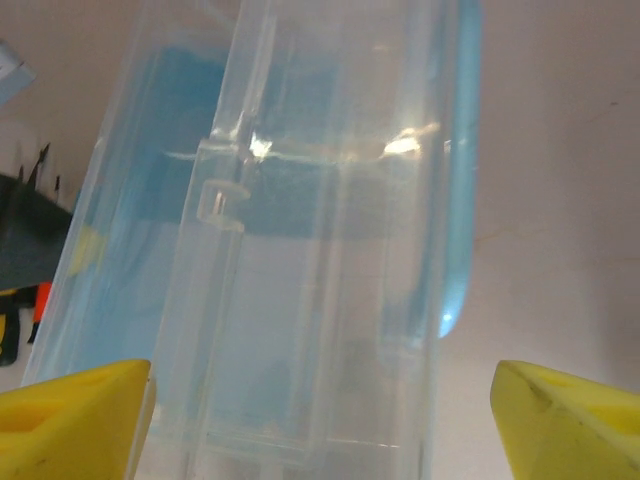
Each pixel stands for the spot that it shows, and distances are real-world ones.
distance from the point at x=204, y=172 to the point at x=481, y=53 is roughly 270 mm
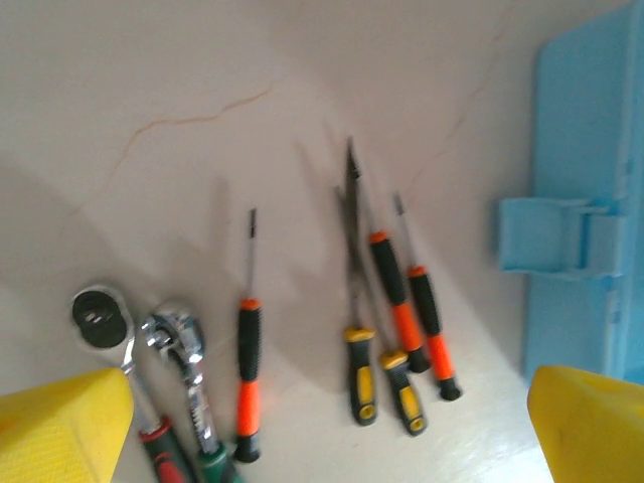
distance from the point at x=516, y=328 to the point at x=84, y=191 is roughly 287 mm
